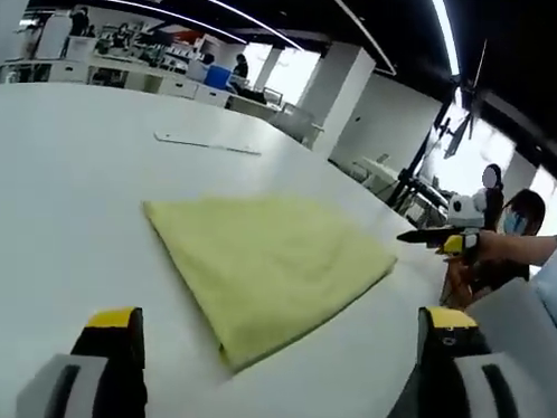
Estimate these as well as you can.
Please identify which of point <85, 277> and point <295, 333> is nearest the camera. Point <85, 277>
Q: distance between point <295, 333> and point <85, 277>? 191 millimeters
Between point <358, 64> and point <214, 382>, which is nearer the lens? Point <214, 382>
So which is further, point <350, 309> or point <427, 91>? Point <427, 91>
